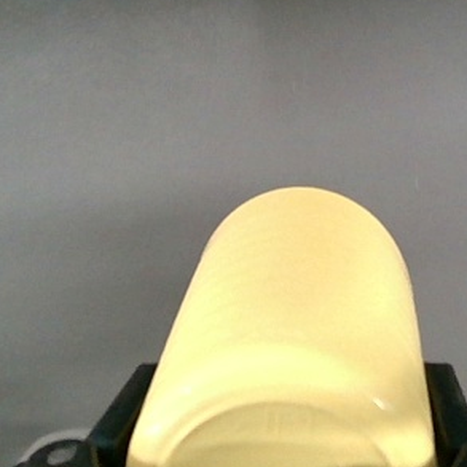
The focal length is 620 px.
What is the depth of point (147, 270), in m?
0.46
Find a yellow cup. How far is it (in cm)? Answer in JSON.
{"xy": [281, 450], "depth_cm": 11.4}
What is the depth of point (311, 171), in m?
0.44
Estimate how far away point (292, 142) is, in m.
0.43
